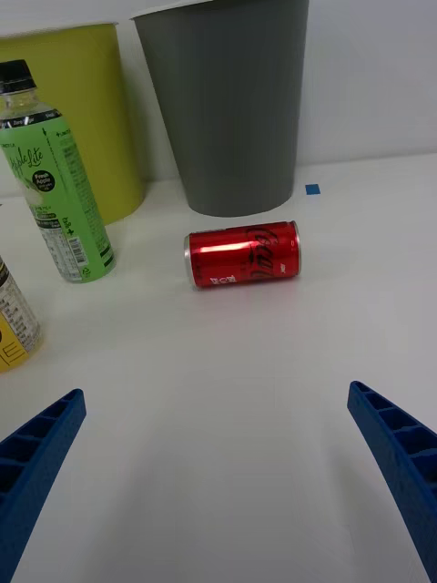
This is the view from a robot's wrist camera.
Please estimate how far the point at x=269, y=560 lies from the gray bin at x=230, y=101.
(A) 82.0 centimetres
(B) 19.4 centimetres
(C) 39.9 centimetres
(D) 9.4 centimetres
(C) 39.9 centimetres
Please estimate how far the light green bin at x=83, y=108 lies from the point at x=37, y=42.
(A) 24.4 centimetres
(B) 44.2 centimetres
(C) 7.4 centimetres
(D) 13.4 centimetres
(C) 7.4 centimetres
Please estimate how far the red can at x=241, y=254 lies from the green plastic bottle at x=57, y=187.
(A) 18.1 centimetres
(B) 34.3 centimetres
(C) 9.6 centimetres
(A) 18.1 centimetres
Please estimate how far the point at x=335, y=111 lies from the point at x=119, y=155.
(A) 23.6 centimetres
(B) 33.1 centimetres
(B) 33.1 centimetres
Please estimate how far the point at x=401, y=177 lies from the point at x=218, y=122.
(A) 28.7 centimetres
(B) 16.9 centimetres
(A) 28.7 centimetres
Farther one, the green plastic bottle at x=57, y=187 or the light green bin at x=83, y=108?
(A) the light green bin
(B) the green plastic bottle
(A) the light green bin
